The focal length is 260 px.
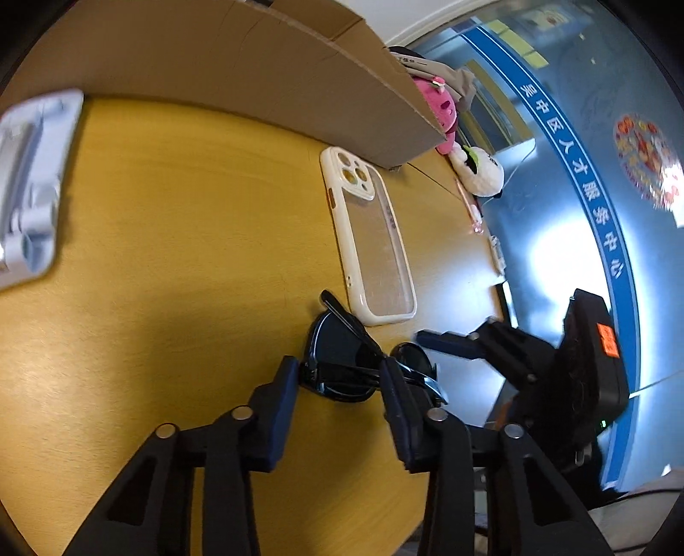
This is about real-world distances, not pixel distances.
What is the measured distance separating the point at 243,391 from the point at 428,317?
186 millimetres

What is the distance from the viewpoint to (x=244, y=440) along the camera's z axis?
0.066 meters

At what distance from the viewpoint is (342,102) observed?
14.4 cm

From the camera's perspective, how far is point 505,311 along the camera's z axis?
1.674 ft

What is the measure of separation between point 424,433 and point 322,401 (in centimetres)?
7.2

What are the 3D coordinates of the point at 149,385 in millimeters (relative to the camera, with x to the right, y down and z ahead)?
(-73, 36, 76)

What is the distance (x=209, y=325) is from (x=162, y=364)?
2.7 cm

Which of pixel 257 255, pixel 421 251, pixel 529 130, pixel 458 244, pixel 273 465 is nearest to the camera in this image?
pixel 273 465

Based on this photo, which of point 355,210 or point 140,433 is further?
point 355,210

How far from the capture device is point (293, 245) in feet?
0.480

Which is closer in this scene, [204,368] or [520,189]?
[204,368]

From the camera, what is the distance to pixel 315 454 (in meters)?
0.118

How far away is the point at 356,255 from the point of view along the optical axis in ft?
0.564

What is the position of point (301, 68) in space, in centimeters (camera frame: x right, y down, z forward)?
(-2.2, -12.5, 10.6)

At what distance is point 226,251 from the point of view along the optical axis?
116mm

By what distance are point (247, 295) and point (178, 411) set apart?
0.204ft

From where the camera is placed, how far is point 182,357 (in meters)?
0.090

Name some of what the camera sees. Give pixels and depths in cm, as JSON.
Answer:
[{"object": "pink plush", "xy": [442, 109], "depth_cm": 42.9}, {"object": "sunglasses", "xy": [342, 359], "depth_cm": 13.8}]
